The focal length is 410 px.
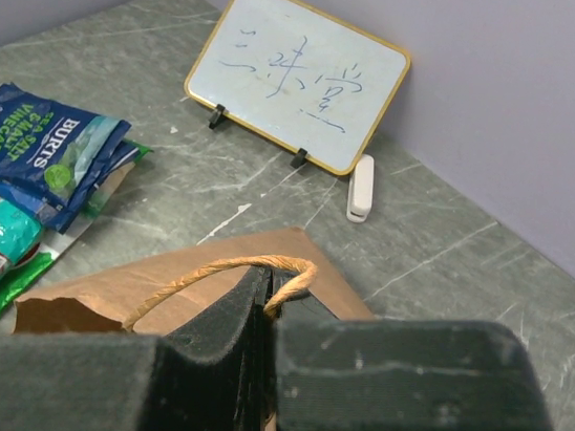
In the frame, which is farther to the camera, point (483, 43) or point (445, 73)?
point (445, 73)

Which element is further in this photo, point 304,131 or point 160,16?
point 160,16

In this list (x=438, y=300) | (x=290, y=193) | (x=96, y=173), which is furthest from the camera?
(x=290, y=193)

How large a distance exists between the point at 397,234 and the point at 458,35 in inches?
11.05

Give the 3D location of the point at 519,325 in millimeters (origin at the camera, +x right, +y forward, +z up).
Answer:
(315, 551, -149)

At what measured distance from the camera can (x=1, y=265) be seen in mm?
464

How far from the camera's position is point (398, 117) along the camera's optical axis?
675 mm

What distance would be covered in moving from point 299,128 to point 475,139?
10.27 inches

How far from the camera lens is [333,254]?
56.6 cm

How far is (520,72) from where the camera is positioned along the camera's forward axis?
505mm

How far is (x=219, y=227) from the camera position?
56.4 cm

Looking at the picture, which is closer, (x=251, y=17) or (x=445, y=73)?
(x=445, y=73)

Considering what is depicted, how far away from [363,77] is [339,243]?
25.3 centimetres

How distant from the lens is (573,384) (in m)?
0.52

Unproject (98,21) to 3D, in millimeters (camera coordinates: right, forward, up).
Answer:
(-349, 755, 357)

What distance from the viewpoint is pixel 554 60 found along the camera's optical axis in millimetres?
471

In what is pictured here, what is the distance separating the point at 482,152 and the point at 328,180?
231 mm

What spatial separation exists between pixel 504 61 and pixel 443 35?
0.09m

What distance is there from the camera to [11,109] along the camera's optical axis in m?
0.54

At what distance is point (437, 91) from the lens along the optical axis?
603 millimetres

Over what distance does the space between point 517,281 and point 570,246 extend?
0.09 metres

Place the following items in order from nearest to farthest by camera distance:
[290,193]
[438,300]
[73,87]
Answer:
1. [438,300]
2. [290,193]
3. [73,87]

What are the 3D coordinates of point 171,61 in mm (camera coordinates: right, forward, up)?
(-204, 726, 272)
